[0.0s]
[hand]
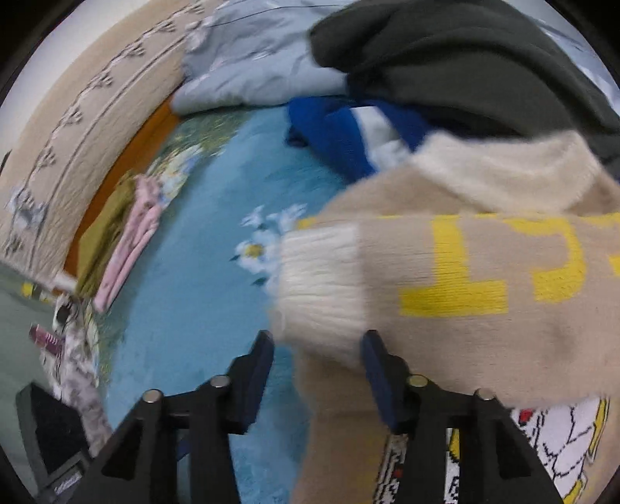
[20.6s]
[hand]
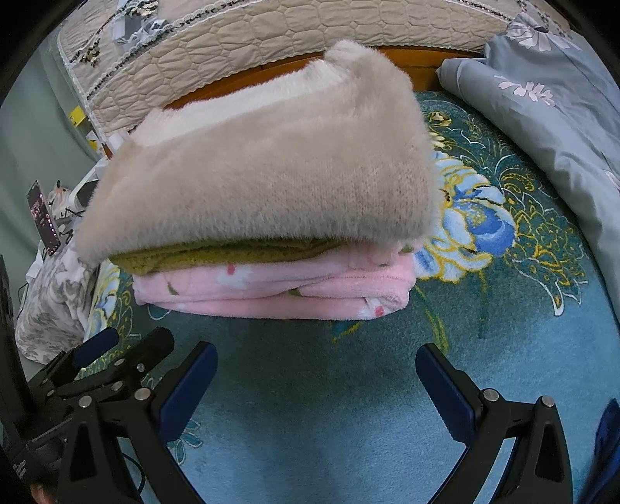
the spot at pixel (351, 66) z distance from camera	0.14 meters.
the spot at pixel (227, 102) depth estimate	0.20 meters.
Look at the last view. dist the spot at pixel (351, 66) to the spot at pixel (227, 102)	0.14 meters.
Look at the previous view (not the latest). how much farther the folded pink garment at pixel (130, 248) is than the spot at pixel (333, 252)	0.27 meters.
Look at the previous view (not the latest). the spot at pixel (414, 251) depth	0.12 meters.
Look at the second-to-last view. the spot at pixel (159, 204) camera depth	0.42 meters.
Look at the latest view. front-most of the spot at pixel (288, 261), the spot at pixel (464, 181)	The spot at pixel (288, 261).
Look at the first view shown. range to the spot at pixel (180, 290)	0.28 meters.
